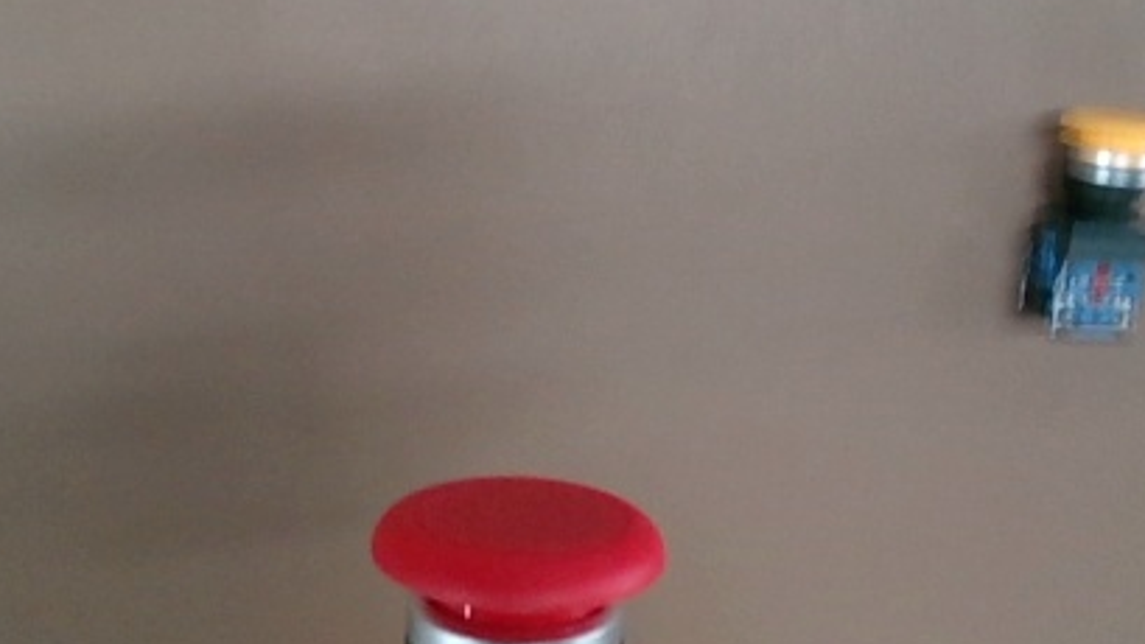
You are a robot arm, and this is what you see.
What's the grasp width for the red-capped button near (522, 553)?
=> Approx. 0.038 meters.
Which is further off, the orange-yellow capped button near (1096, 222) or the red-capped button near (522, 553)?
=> The orange-yellow capped button.
